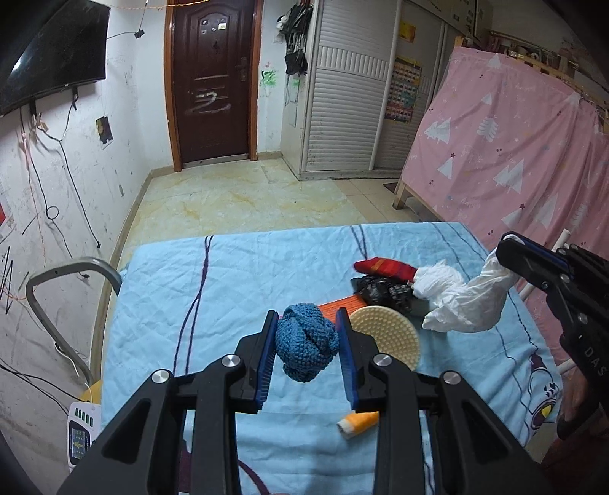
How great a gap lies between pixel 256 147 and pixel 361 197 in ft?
4.097

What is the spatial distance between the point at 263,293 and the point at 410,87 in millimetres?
2420

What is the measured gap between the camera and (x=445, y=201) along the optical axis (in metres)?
1.341

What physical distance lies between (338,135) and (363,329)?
198.7 cm

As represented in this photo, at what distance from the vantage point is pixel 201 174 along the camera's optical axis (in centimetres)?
202.2

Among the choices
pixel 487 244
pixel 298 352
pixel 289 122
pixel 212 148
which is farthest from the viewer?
pixel 212 148

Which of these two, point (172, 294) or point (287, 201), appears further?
point (287, 201)

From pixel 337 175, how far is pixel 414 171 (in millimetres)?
776

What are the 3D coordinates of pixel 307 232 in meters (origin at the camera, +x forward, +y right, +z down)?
(0.320, 0.002, -0.038)

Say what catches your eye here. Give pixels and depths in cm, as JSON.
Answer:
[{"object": "blue knitted ball", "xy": [306, 347], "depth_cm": 9.4}]

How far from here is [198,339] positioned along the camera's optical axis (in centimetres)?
19.8

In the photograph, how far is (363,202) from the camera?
186.2cm

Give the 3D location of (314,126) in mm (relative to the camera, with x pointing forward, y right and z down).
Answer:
(1684, 67, -1086)

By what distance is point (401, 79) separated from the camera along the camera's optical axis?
1549 mm

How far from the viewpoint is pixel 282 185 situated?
1.939 m

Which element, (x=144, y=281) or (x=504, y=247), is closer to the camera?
(x=504, y=247)

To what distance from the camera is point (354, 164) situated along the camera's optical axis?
2073mm

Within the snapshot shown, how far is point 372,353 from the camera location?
3.33 inches
